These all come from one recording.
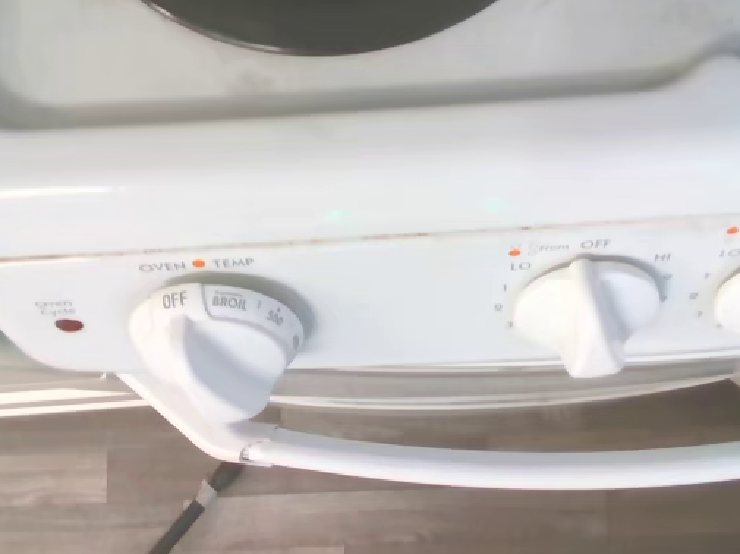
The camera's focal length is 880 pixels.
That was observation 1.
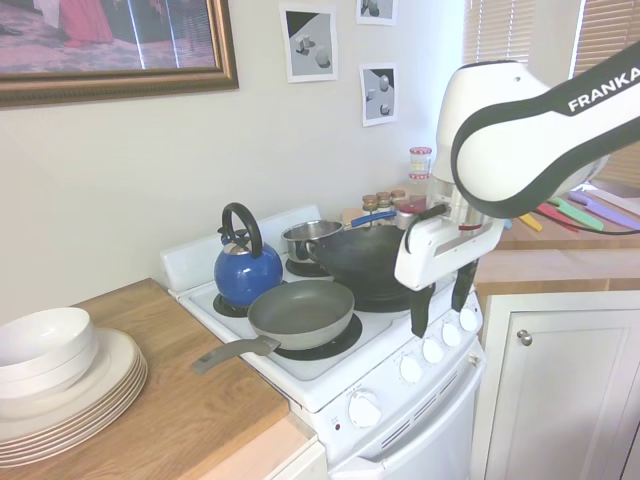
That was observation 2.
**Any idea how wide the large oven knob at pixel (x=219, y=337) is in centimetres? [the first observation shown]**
5.3 centimeters

